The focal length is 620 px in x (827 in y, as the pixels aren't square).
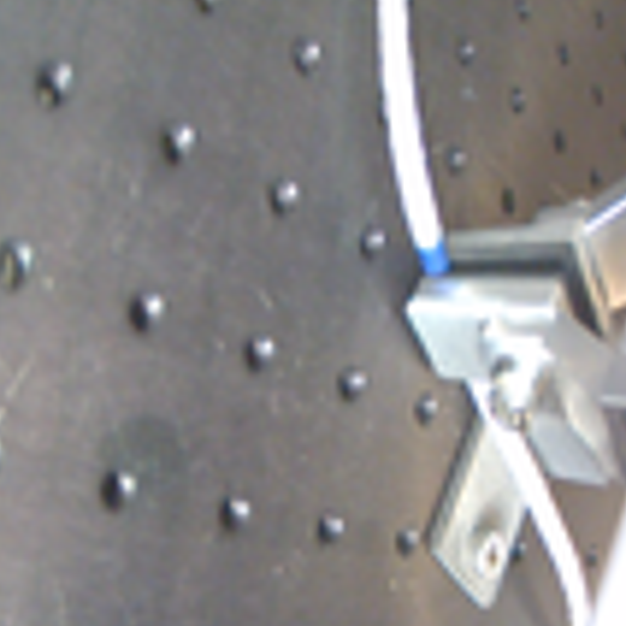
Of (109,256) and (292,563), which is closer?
(109,256)

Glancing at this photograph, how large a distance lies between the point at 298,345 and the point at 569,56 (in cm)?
13.4

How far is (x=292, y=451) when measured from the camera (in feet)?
0.416

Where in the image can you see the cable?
(404,109)

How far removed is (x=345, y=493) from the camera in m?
0.135

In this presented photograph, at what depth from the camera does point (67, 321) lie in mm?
100

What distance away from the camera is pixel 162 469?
0.361 ft

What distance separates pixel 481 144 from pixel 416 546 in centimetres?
8.2

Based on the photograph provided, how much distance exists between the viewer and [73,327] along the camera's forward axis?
101mm

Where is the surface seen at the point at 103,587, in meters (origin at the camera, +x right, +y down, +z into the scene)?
(-0.037, 0.037, 0.103)

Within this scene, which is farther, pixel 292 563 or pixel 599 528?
pixel 599 528

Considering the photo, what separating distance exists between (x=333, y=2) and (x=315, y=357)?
0.196ft

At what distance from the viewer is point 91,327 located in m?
0.102

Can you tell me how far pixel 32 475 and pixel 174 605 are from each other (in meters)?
0.033

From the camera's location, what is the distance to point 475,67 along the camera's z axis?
16.3cm

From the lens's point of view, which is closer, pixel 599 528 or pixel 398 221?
pixel 398 221

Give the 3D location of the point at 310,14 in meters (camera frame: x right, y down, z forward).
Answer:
(-0.001, -0.049, 0.130)

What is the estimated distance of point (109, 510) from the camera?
10.4cm
